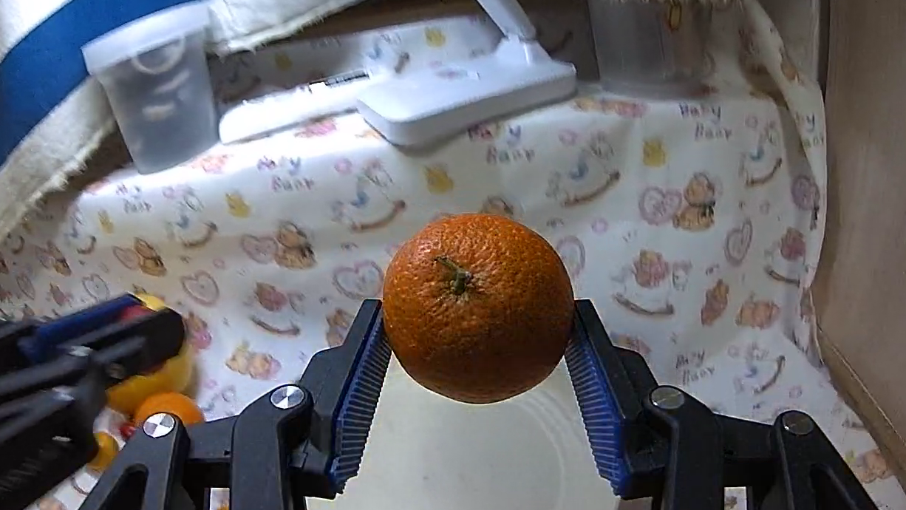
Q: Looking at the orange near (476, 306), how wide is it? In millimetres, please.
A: 46
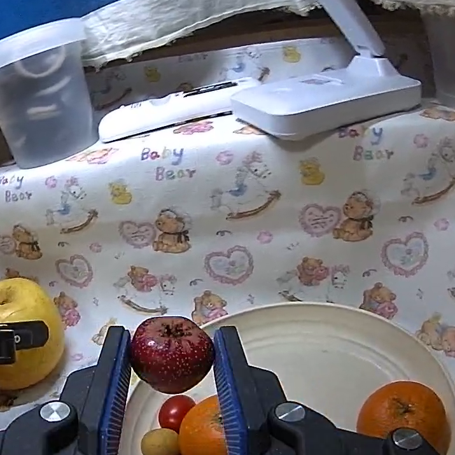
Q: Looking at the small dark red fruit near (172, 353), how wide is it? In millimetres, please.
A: 25
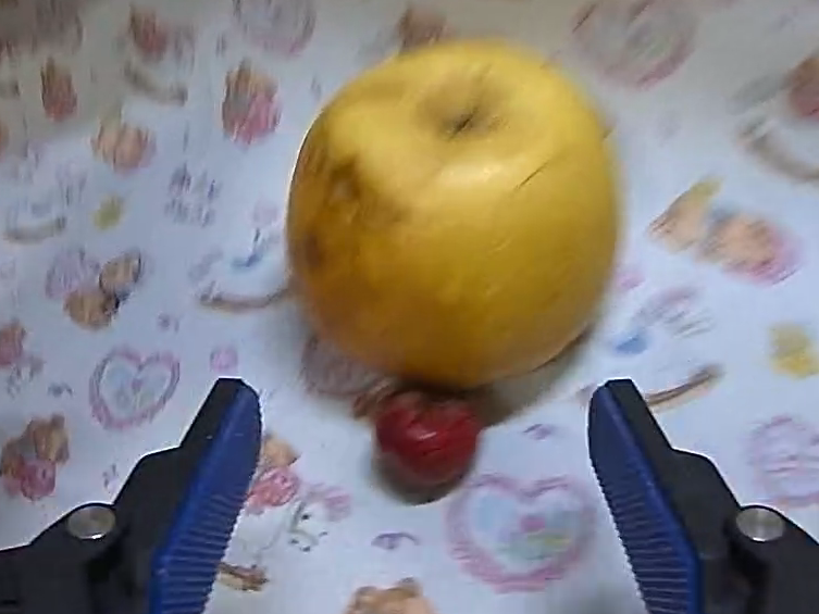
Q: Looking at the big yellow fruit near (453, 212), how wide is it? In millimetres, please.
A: 82
